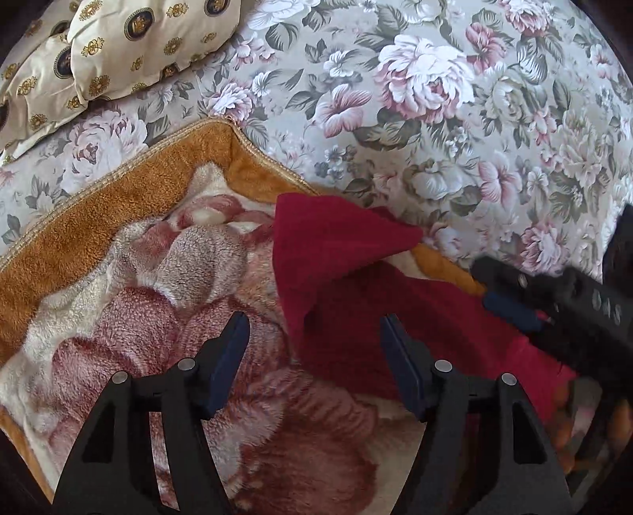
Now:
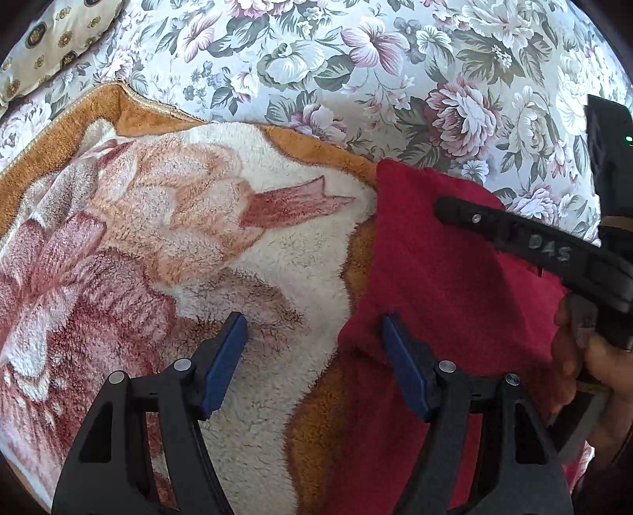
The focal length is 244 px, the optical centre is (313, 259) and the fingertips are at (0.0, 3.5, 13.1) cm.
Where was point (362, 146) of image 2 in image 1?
[467, 262]
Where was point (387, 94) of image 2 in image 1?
[498, 227]
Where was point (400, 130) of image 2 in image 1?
[498, 255]
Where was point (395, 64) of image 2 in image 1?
[509, 203]
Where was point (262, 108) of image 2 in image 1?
[397, 211]
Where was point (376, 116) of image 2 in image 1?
[485, 243]
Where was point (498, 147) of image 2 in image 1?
[556, 271]
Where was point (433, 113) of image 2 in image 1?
[523, 246]
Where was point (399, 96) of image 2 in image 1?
[505, 231]
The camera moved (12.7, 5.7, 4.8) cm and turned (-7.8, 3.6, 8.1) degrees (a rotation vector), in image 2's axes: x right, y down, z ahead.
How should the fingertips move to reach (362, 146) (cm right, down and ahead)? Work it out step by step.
Same point in image 1: (467, 262)
Lens distortion: too large to triangulate
Depth ≈ 23.0 cm
Right of the camera ≈ 5.1 cm
Down from the camera ≈ -11.7 cm
Offset = (right, down, depth) - fingertips = (5.1, -11.7, 23.0) - (0.0, 3.5, 13.1) = (5.1, -15.2, 9.9) cm
Between the fingers? no
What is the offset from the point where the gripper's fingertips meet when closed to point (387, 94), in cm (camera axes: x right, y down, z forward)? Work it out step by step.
Same point in image 1: (498, 227)
Lens distortion: too large to triangulate
Depth ≈ 18.6 cm
Right of the camera ≈ 7.0 cm
Down from the camera ≈ -15.7 cm
Offset = (right, down, depth) - fingertips = (7.0, -15.7, 18.6) - (0.0, 3.5, 13.1) = (7.0, -19.2, 5.5) cm
Between the fingers? no
